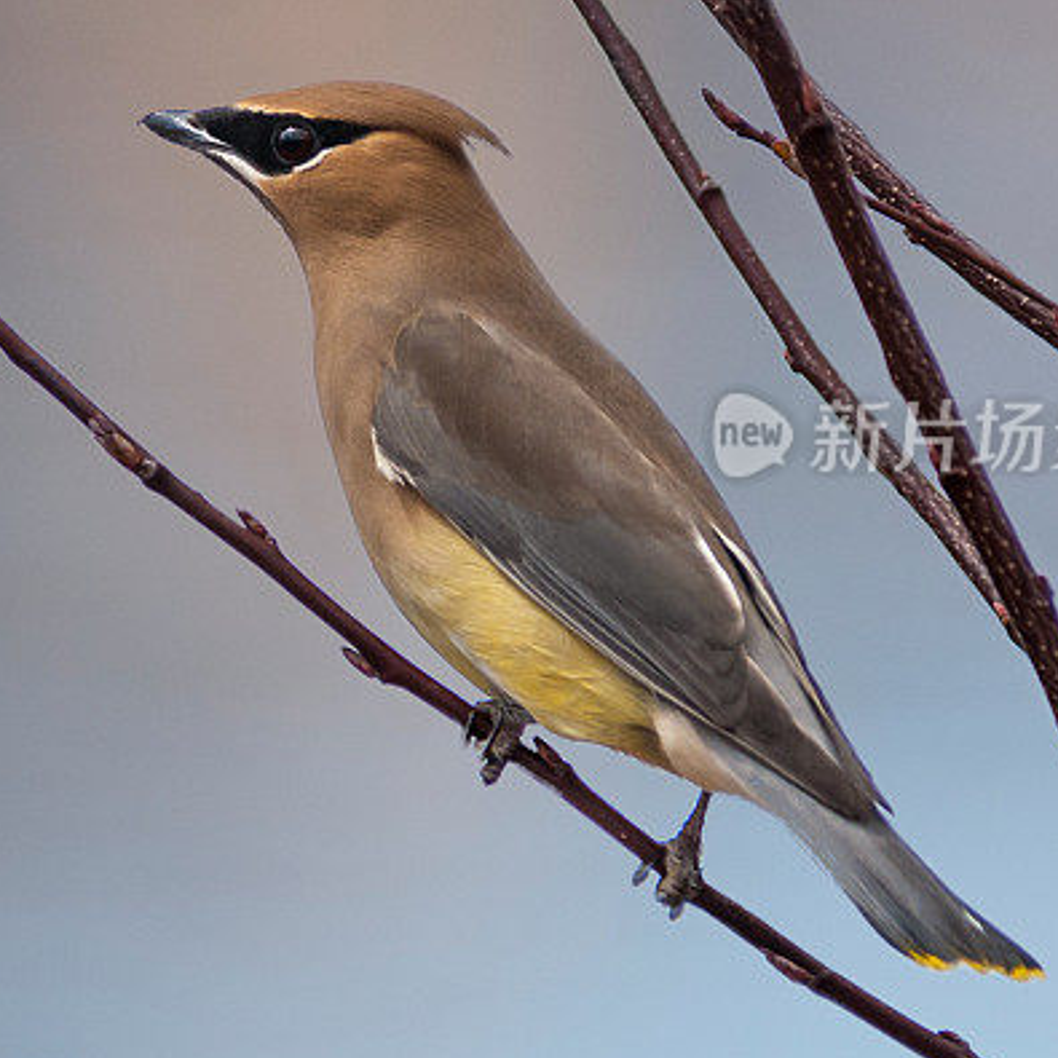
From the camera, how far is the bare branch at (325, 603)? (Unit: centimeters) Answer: Its depth is about 39.6 centimeters.
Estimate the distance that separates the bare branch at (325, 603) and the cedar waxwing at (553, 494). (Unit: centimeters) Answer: I get 8.4 centimeters.
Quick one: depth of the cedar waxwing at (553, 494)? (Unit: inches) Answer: That's 18.6 inches.
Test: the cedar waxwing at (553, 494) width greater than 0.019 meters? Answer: yes
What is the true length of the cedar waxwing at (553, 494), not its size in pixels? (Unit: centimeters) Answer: Estimated 16.1 centimeters.
